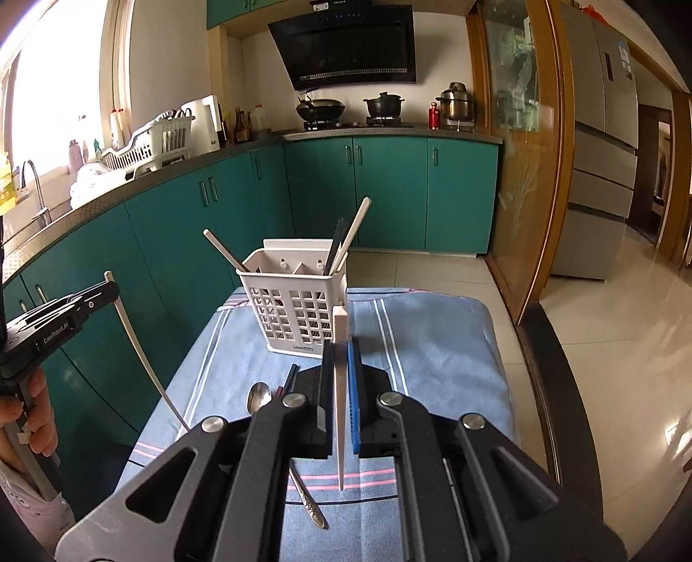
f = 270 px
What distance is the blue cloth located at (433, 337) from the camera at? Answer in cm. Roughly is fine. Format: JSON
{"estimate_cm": 42}
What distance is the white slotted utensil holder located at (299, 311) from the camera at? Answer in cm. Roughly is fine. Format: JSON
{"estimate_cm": 36}
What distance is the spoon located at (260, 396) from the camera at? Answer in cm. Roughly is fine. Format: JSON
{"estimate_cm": 34}
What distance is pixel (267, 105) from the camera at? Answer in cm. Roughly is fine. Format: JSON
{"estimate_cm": 172}
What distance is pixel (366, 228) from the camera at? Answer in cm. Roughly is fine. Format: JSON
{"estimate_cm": 164}
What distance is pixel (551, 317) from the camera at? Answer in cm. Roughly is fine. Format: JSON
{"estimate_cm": 108}
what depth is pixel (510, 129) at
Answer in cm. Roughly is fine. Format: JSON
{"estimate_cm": 106}
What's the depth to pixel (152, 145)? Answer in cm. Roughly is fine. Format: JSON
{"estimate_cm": 65}
